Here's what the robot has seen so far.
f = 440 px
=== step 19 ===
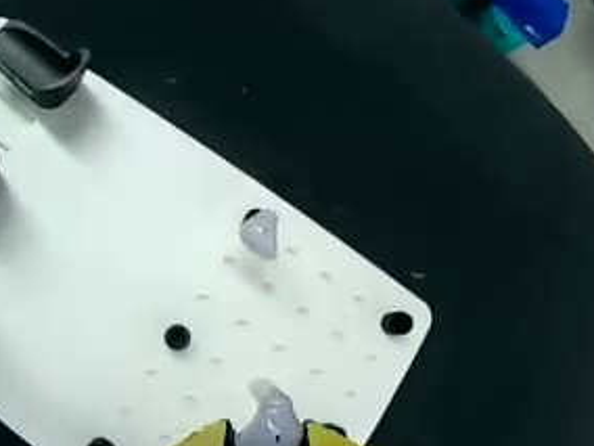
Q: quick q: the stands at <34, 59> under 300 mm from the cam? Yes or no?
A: Yes.
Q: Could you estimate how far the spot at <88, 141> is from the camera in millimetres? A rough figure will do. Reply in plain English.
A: Around 191 mm.
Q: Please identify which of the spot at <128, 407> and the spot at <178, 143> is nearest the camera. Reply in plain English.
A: the spot at <128, 407>
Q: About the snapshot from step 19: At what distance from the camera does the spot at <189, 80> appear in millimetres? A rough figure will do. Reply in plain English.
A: 223 mm.
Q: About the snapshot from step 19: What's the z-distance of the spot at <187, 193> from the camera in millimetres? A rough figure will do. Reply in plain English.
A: 196 mm, roughly.
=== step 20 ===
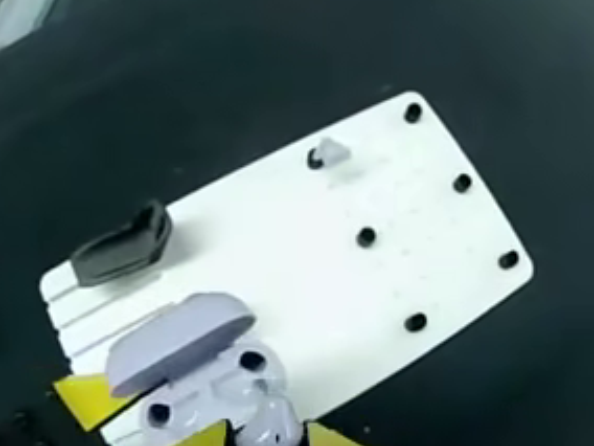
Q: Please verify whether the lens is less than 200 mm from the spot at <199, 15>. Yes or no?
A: No.
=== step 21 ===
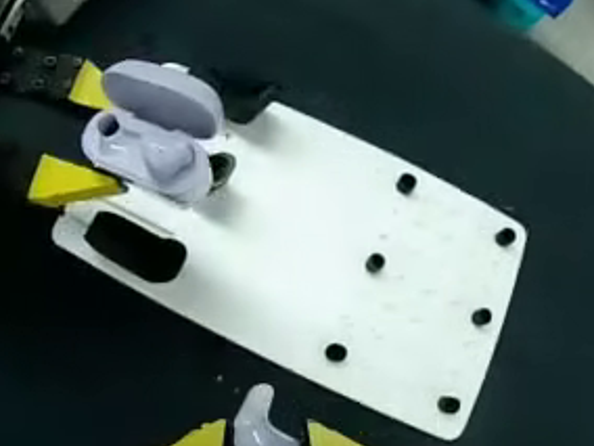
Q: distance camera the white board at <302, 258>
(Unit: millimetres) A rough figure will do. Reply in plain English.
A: It's 272 mm away.
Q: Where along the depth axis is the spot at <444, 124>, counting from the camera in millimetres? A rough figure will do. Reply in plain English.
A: 327 mm from the camera.
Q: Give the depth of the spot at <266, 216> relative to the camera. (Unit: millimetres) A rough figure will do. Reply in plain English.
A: Looks like 279 mm.
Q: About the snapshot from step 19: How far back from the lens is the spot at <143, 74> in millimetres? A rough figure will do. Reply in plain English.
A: Approximately 217 mm.
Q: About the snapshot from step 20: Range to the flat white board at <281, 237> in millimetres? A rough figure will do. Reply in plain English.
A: I'd estimate 271 mm.
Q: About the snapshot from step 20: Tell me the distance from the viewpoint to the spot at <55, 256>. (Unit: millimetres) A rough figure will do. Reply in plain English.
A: Roughly 269 mm.
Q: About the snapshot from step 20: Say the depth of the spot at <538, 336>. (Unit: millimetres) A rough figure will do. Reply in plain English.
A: About 268 mm from the camera.
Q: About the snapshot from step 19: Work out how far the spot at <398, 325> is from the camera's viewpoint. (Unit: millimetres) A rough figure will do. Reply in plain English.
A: Looks like 201 mm.
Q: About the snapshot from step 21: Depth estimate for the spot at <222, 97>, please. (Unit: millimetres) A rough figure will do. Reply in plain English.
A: About 276 mm.
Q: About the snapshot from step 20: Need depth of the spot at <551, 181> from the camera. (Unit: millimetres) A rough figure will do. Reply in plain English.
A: Roughly 306 mm.
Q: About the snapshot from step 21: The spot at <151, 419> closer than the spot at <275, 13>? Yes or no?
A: Yes.
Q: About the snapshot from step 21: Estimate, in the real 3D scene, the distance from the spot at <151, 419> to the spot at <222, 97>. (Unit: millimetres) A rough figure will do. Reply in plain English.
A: The distance is about 209 mm.
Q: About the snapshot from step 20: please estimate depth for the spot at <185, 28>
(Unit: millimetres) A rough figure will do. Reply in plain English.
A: 334 mm, roughly.
